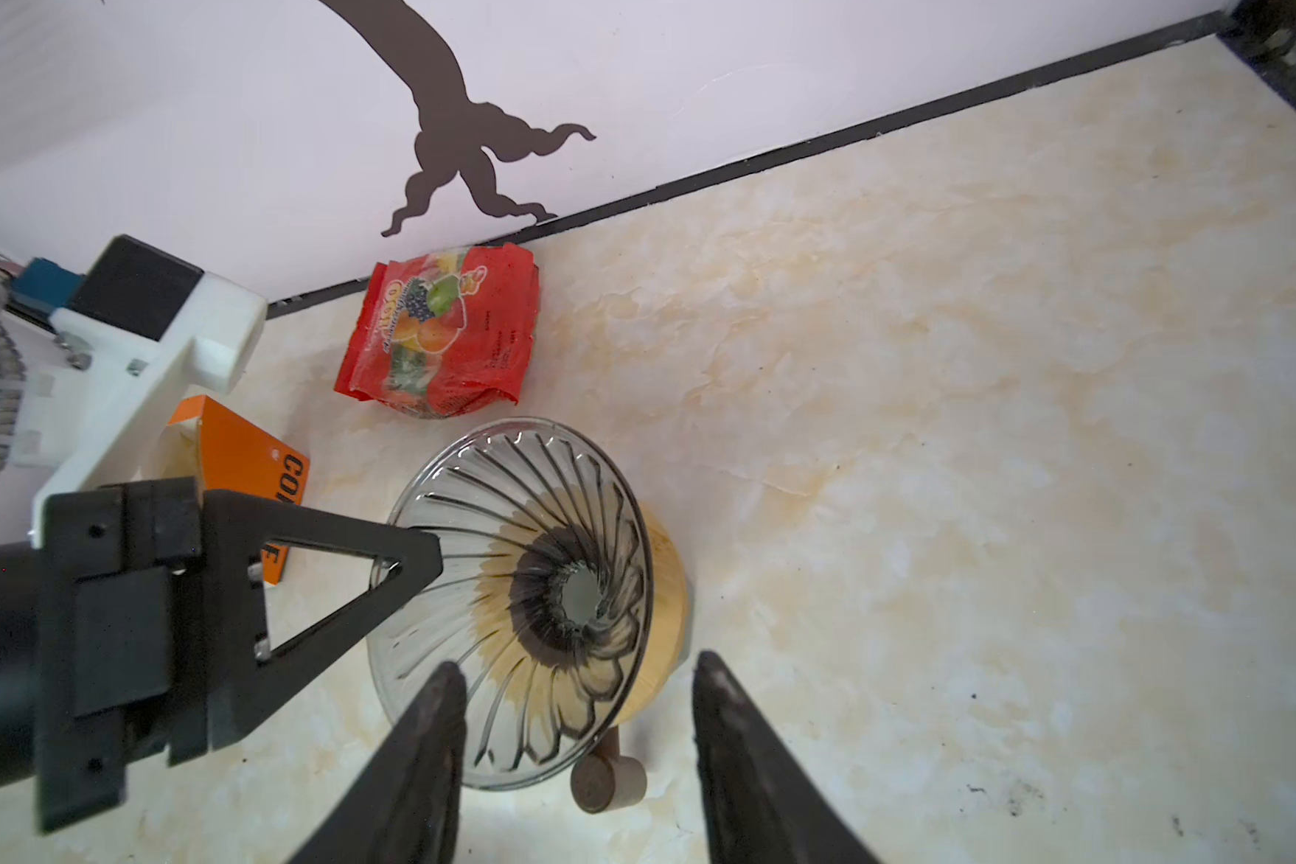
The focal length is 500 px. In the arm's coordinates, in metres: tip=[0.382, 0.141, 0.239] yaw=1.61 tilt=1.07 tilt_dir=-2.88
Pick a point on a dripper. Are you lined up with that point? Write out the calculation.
Dripper: pixel (517, 593)
Going straight down, the gripper lands at: (645, 696)
Gap right in the image ≈ -0.066 m
Gap up in the image ≈ 0.041 m
Image right, in the arm's axes = (cos(yaw), sin(yaw)) = (cos(1.61), sin(1.61)) = (-0.039, 0.999)
Image up, in the arm's axes = (-sin(yaw), cos(yaw)) = (-0.999, -0.039)
Move = gap right * image right + gap up * image up = -0.066 * (-0.039, 0.999) + 0.041 * (-0.999, -0.039) = (-0.038, -0.068) m
Goal = tip + move = (0.382, 0.141) + (-0.038, -0.068) = (0.344, 0.073) m
Distance to move = sqrt((-0.038)^2 + (-0.068)^2) = 0.078 m
Lined up (within 0.02 m)? 0.078 >= 0.02, so no
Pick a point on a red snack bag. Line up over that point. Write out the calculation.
Red snack bag: pixel (447, 331)
Going straight down, the gripper lands at: (645, 696)
Gap right in the image ≈ -0.178 m
Gap up in the image ≈ 0.261 m
Image right, in the arm's axes = (cos(yaw), sin(yaw)) = (cos(1.61), sin(1.61)) = (-0.039, 0.999)
Image up, in the arm's axes = (-sin(yaw), cos(yaw)) = (-0.999, -0.039)
Move = gap right * image right + gap up * image up = -0.178 * (-0.039, 0.999) + 0.261 * (-0.999, -0.039) = (-0.254, -0.188) m
Goal = tip + move = (0.382, 0.141) + (-0.254, -0.188) = (0.128, -0.047) m
Distance to move = sqrt((-0.254)^2 + (-0.188)^2) = 0.316 m
Lined up before the move (within 0.02 m)? 0.316 >= 0.02, so no
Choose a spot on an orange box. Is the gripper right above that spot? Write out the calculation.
Orange box: pixel (248, 471)
Going straight down, the gripper lands at: (645, 696)
Gap right in the image ≈ -0.344 m
Gap up in the image ≈ 0.163 m
Image right, in the arm's axes = (cos(yaw), sin(yaw)) = (cos(1.61), sin(1.61)) = (-0.039, 0.999)
Image up, in the arm's axes = (-sin(yaw), cos(yaw)) = (-0.999, -0.039)
Move = gap right * image right + gap up * image up = -0.344 * (-0.039, 0.999) + 0.163 * (-0.999, -0.039) = (-0.149, -0.350) m
Goal = tip + move = (0.382, 0.141) + (-0.149, -0.350) = (0.233, -0.209) m
Distance to move = sqrt((-0.149)^2 + (-0.350)^2) = 0.380 m
Lined up (within 0.02 m)? 0.380 >= 0.02, so no
